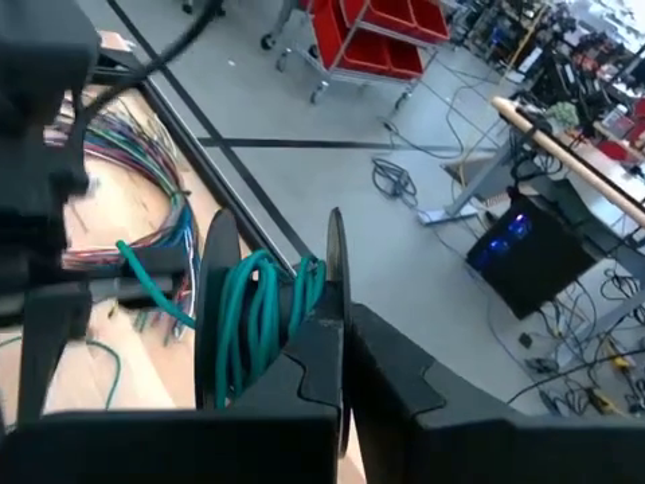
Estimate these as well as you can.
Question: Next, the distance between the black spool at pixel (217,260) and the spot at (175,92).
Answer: 2.45 m

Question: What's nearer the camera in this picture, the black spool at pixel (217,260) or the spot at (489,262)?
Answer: the black spool at pixel (217,260)

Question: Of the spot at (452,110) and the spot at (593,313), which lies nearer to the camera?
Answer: the spot at (593,313)

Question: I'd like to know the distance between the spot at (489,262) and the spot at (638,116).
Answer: 0.96 m

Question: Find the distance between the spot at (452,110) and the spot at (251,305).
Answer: 4.64 m

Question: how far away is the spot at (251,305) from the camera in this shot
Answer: 0.11 m

